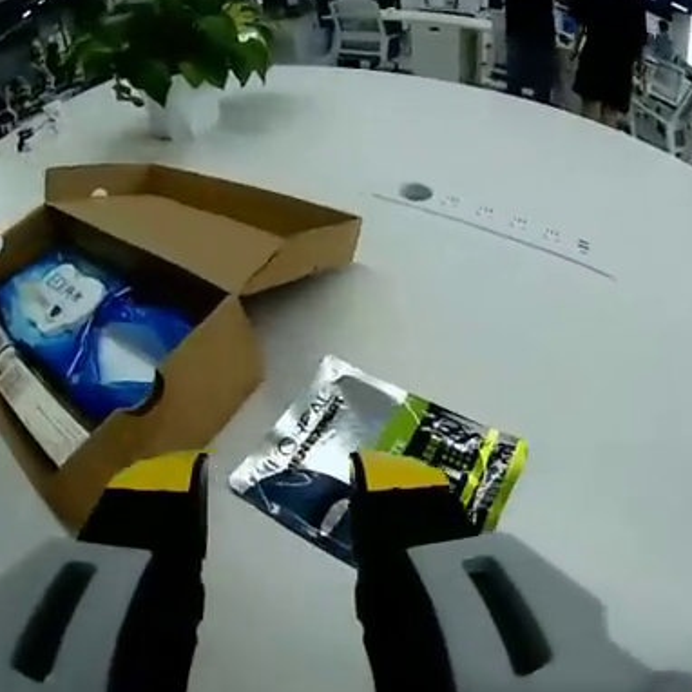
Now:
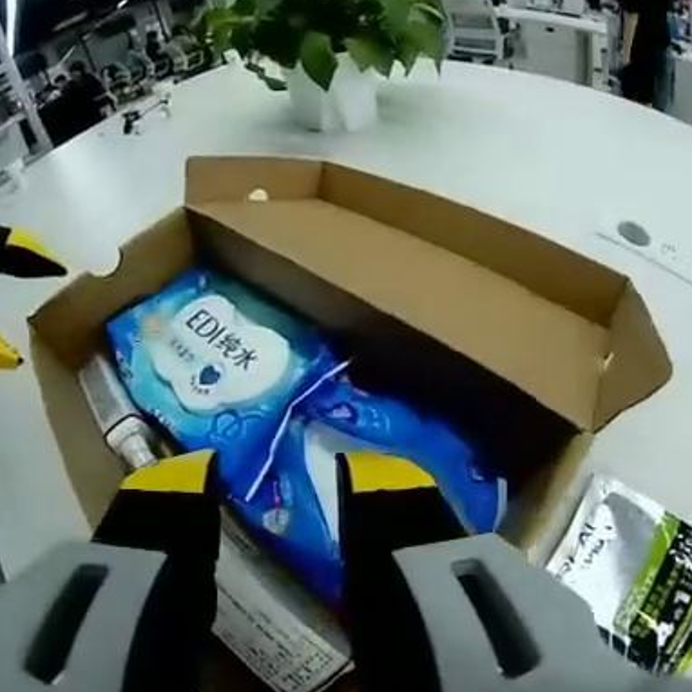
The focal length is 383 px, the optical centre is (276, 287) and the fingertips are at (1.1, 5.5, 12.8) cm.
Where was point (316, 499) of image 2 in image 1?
[97, 363]
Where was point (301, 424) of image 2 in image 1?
[99, 326]
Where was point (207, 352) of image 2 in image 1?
[56, 298]
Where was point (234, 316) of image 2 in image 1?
[75, 274]
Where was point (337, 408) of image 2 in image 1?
[120, 314]
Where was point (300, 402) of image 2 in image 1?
[98, 312]
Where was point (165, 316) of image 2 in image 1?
[34, 281]
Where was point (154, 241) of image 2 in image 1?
[26, 229]
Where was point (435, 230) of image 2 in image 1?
[217, 205]
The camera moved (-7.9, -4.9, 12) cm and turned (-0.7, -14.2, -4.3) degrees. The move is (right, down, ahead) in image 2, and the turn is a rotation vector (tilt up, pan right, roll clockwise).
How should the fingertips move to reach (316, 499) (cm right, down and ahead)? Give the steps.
Same point in image 1: (97, 363)
Lens distortion: too large to triangulate
Depth ≈ 14.0 cm
Right of the camera ≈ 1.6 cm
Down from the camera ≈ 8.8 cm
Offset = (right, down, depth) - fingertips = (1.6, 8.8, 14.0) - (1.1, 5.5, 12.8) = (0.5, 3.3, 1.2) cm
Between the fingers? no
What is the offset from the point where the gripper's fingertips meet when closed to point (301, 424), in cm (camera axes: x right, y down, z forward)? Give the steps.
Same point in image 1: (99, 326)
Lens distortion: large, but it has little effect on this depth
With the camera's turn undone = (99, 326) rotated by (0.7, 14.2, 4.3) degrees = (202, 309)
Shift in y = 309 - 424 = -115 px
Pixels from centre = 309 - 287 = 22 px
Depth = (focal length × move down - pixels from centre × move ahead) / shift = (383 × (-4.9) - 22 × 12) / (-115) = (-1876.7 - 264) / (-115) = -2140.7 / (-115) = 18.6 cm
Right of the camera ≈ 1.3 cm
Down from the camera ≈ 7.0 cm
Offset = (right, down, depth) - fingertips = (1.3, 7.0, 18.6) - (1.1, 5.5, 12.8) = (0.2, 1.5, 5.8) cm
Between the fingers? no
